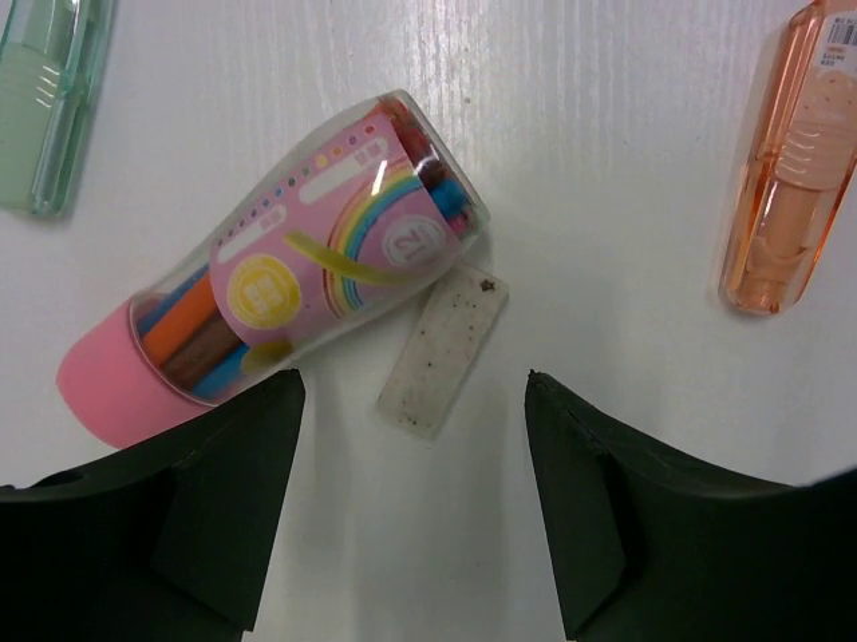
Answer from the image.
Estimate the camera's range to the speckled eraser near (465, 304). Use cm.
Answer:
Looks like 16.1 cm.
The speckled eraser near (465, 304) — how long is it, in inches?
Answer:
close to 2.2 in
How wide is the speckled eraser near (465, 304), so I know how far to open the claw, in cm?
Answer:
Probably around 2.0 cm.
